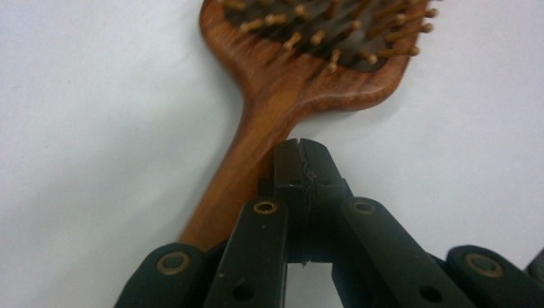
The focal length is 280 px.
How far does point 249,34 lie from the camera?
9.9 centimetres

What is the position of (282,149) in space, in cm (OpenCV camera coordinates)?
(0.4, -0.2, 9.3)

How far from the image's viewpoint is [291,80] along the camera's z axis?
97mm

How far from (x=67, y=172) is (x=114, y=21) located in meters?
0.070

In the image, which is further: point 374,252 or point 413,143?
point 413,143

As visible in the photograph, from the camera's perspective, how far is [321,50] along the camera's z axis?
0.098 metres

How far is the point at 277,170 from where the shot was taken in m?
0.083

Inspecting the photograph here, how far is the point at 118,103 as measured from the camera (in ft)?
0.390

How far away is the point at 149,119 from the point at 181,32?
42 millimetres

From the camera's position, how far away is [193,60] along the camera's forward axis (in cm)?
12.3

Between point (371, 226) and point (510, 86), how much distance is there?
114 millimetres

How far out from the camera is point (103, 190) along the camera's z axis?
0.369ft

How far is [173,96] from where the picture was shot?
120 millimetres

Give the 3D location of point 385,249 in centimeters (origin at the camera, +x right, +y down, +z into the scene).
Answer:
(2.3, 2.0, 5.7)

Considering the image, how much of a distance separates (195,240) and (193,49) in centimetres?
8.3

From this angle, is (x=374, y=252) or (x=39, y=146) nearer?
(x=374, y=252)

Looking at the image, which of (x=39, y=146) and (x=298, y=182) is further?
(x=39, y=146)

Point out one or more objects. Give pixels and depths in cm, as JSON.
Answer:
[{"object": "hairbrush", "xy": [308, 58], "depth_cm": 9.9}]
